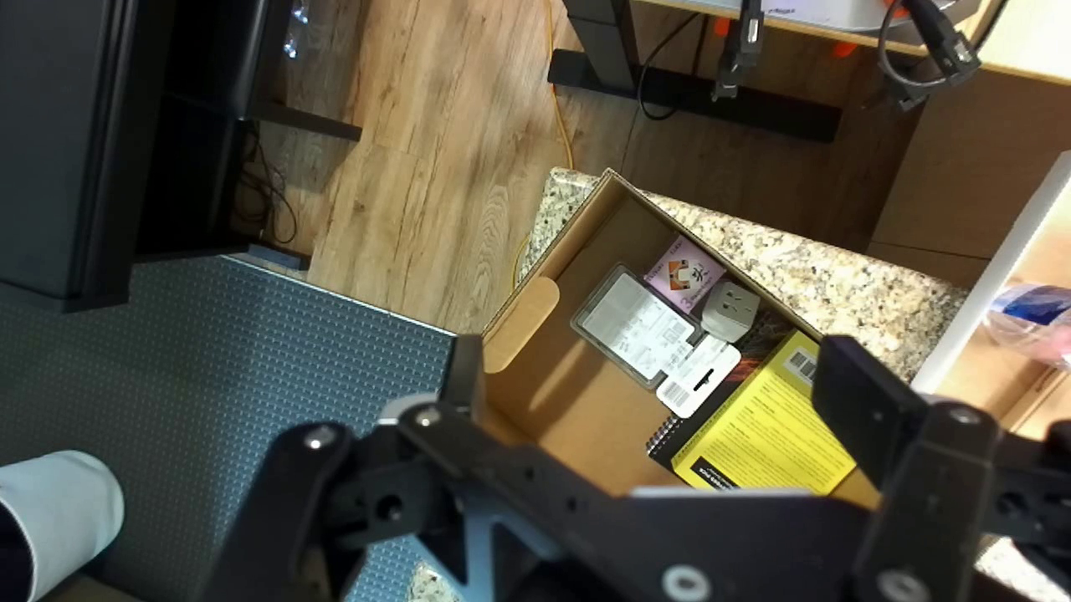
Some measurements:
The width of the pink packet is 0.06m.
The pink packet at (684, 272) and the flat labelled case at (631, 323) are 0.09m apart.
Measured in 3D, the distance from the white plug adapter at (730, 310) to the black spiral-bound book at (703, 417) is 0.13m.
